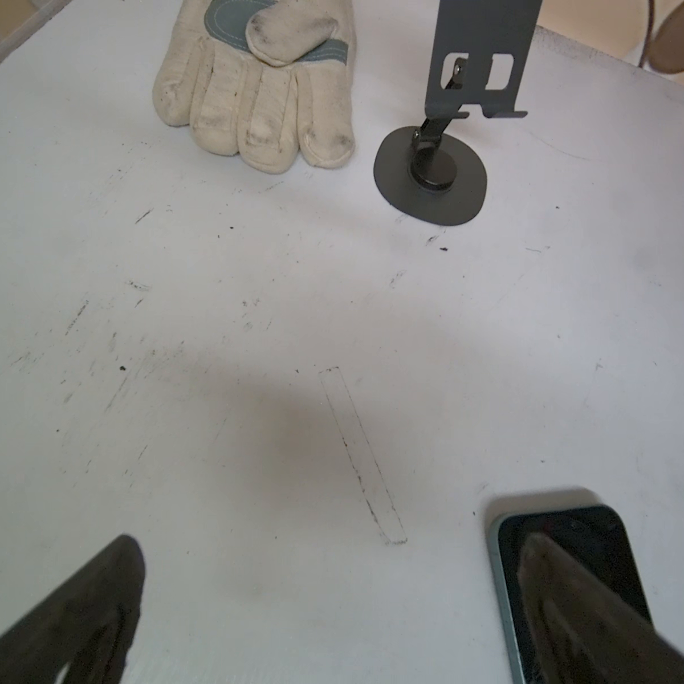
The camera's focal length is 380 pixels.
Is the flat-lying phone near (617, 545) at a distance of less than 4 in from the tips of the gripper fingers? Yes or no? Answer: no
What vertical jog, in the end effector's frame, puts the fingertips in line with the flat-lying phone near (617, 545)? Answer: down by 3.5 in
